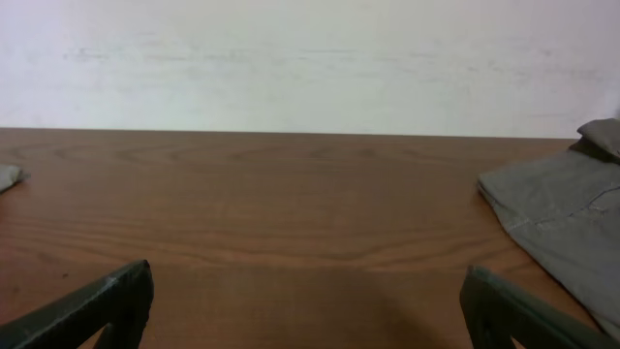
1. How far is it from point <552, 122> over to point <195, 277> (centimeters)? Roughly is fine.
Approximately 68 cm.
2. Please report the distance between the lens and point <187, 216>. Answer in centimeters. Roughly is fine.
Approximately 39 cm.
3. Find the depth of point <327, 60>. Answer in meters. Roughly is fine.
Approximately 0.55 m.
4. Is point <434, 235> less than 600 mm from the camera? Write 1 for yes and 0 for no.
1
